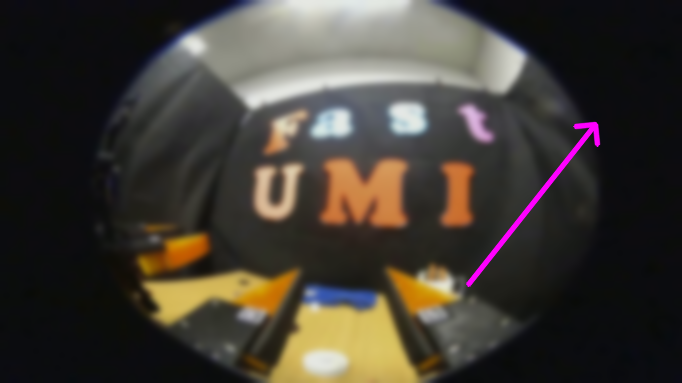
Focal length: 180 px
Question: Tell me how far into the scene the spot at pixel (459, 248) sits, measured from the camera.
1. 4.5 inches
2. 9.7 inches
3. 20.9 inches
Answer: 3. 20.9 inches

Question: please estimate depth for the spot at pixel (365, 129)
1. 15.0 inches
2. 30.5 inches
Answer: 2. 30.5 inches

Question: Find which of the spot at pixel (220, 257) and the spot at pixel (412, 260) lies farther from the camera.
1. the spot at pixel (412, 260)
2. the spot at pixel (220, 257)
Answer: 2. the spot at pixel (220, 257)

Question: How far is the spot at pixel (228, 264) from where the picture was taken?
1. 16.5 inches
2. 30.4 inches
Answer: 2. 30.4 inches

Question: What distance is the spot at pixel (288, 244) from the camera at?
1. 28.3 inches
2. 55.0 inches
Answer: 1. 28.3 inches

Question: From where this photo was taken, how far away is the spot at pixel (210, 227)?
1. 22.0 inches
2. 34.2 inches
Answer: 2. 34.2 inches

